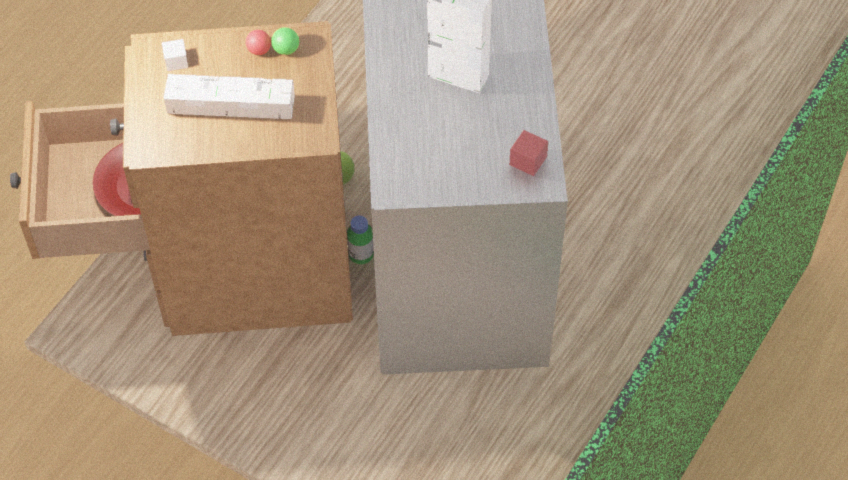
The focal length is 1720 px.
Between the cube at 528,152 and the bottle at 360,240, the one that lies farther from the camera is the bottle.
Along the camera's viewing axis, the box at 229,96 is 2.60 meters out.
Of the spot at 678,125 and the spot at 129,232, the one sitting further away is the spot at 678,125.
The block at 175,55 appears at a camera distance of 2.65 meters.
